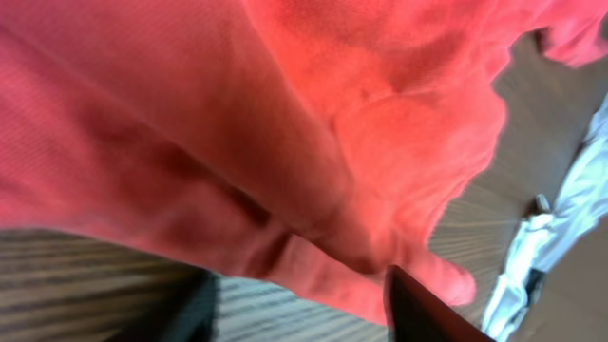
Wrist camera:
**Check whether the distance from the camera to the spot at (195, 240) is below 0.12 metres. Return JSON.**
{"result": true}

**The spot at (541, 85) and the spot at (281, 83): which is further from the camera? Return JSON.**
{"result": "spot at (541, 85)"}

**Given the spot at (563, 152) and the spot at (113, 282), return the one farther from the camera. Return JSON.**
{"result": "spot at (563, 152)"}

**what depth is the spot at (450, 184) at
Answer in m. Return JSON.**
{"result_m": 0.154}

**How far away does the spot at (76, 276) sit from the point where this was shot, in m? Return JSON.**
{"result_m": 0.073}

